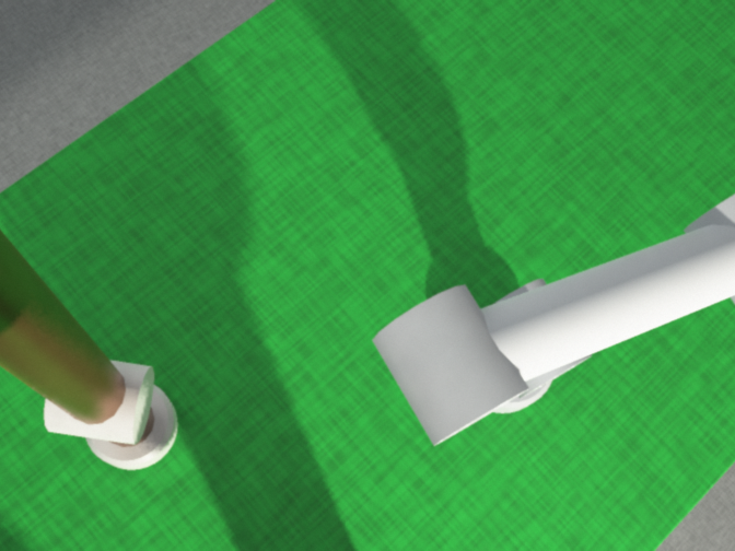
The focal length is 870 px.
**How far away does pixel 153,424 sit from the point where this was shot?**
27.6 in

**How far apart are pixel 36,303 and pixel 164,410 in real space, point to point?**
13.8 in

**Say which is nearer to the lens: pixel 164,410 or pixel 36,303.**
pixel 36,303

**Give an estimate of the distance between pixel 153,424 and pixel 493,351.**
13.2 in

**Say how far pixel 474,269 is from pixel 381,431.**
6.8 in

